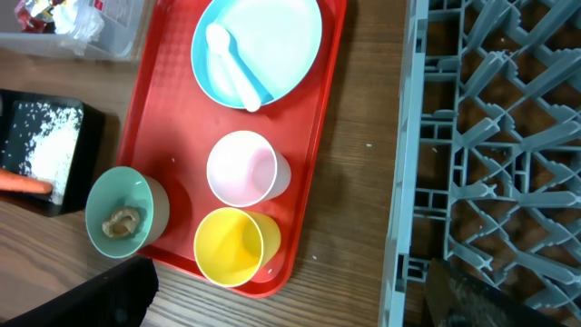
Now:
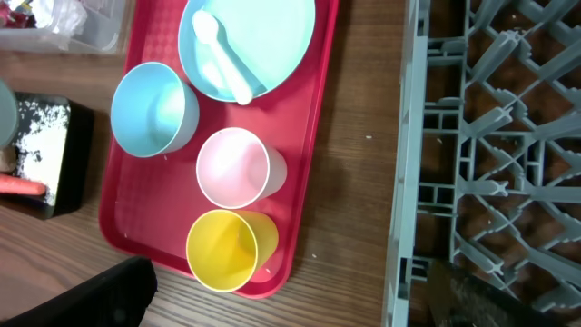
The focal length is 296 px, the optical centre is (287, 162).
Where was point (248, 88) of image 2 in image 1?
[256, 96]
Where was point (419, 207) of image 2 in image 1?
[416, 211]
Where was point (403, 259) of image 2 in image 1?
[400, 256]
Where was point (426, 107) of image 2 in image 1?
[422, 118]
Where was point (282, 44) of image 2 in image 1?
[290, 56]
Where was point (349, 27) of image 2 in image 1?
[353, 44]
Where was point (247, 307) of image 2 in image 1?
[247, 307]
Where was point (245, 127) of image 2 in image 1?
[254, 131]
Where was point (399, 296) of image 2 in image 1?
[397, 290]
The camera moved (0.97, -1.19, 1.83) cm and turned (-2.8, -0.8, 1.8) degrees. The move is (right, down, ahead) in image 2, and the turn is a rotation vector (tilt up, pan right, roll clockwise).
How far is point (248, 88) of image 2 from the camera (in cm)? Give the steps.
In image 1: (256, 96)
Lens distortion: small
Corrected for the turn = (256, 96) rotated by (2.8, 0.8, -1.8) degrees = (258, 82)
Parallax in x = 258 - 248 = 10 px
Pixels from centre = 258 - 287 = -29 px
Depth = (focal length · move right - pixels from centre · move ahead) / parallax = (296 · 0.97 - (-29) · 1.83) / 10 = (287.12 - (-53.07)) / 10 = 340.19 / 10 = 34.0 cm
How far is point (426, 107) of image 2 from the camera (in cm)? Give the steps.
In image 1: (422, 118)
Lens distortion: small
Corrected for the turn = (422, 118) rotated by (2.8, 0.8, -1.8) degrees = (427, 98)
Parallax in y = 98 - 107 = -9 px, too small to triangulate
Depth by eye ≈ 28.4 cm
